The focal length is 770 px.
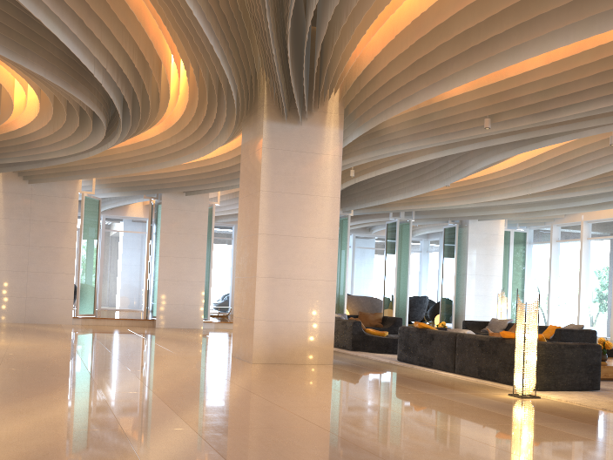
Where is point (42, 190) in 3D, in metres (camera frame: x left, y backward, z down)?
(6.69, -19.63, -0.99)

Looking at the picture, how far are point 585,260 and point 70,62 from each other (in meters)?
16.7

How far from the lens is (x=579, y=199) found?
61.6ft

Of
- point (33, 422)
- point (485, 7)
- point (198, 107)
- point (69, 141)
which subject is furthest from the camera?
point (69, 141)

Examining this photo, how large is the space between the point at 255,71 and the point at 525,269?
49.7 feet

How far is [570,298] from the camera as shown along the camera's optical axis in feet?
74.4

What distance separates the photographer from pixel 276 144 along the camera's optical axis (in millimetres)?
11362

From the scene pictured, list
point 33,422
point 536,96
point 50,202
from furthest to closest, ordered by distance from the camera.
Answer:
point 50,202 > point 536,96 > point 33,422

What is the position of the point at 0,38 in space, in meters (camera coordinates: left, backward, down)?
(3.31, -8.51, -2.06)

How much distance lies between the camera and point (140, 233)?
27681mm

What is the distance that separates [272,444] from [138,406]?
1.86 meters

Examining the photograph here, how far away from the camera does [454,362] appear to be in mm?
10729

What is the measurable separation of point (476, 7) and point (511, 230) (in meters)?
17.4

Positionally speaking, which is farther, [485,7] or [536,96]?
[536,96]

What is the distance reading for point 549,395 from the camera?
28.0 ft

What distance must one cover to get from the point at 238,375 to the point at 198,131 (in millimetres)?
5751

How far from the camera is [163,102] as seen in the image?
13.2 meters

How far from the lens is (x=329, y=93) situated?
11.6 meters

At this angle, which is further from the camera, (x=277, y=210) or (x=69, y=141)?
(x=69, y=141)

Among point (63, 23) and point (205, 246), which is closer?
point (63, 23)

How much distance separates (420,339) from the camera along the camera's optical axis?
11.7m

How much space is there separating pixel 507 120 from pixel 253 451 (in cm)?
760

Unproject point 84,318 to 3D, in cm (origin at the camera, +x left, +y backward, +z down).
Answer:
(571, -1975, 228)
